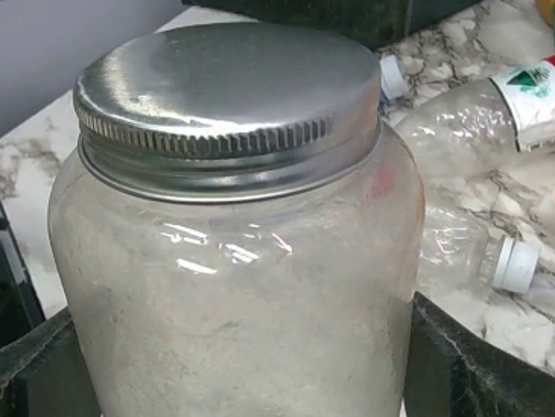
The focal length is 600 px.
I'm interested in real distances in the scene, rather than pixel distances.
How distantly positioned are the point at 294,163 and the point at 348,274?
21 millimetres

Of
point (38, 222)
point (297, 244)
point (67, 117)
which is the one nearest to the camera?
point (297, 244)

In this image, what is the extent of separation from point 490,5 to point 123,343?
1.725 ft

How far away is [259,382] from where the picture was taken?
0.098 m

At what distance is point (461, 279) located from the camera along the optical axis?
0.378m

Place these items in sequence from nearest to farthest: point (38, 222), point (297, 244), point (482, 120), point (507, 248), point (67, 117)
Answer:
1. point (297, 244)
2. point (507, 248)
3. point (482, 120)
4. point (38, 222)
5. point (67, 117)

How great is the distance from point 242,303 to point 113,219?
0.024 m

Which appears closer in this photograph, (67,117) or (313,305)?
(313,305)

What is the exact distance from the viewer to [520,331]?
0.346m

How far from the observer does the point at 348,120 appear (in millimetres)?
90

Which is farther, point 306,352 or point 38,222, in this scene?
point 38,222

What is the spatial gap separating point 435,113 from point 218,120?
1.138ft

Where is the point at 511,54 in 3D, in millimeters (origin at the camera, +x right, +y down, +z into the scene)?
(192, -126, 488)

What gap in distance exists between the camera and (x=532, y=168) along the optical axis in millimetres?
413

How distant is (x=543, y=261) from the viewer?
36.9cm

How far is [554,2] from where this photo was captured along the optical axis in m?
0.460

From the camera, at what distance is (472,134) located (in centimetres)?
39.3

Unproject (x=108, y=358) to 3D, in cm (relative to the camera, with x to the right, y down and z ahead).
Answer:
(-2.9, 2.6, 10.3)

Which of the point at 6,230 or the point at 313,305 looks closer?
the point at 313,305

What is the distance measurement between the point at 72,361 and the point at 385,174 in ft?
0.230

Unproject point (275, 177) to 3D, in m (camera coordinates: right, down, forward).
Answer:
(0.000, -0.004, 0.086)

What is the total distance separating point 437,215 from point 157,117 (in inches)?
13.82

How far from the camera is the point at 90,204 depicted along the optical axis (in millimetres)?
94
